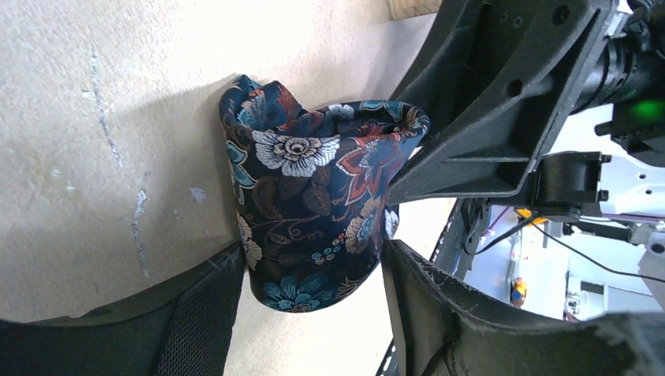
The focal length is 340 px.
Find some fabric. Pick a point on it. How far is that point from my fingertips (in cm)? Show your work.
Where the fingertips would meet: pixel (319, 248), depth ≈ 14.8 cm
Fabric: pixel (317, 160), depth ≈ 11.2 cm
Forward = object depth - fingertip depth = 11.2 - 14.8 = -3.6 cm
Right of the fingertips ≈ 0.1 cm
Down from the fingertips ≈ -3.5 cm
Total distance = √(forward² + right² + down²) = √((-3.6)² + 0.1² + (-3.5)²) = 5.0 cm
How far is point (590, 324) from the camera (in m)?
0.04
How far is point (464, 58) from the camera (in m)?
0.20
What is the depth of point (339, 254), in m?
0.13
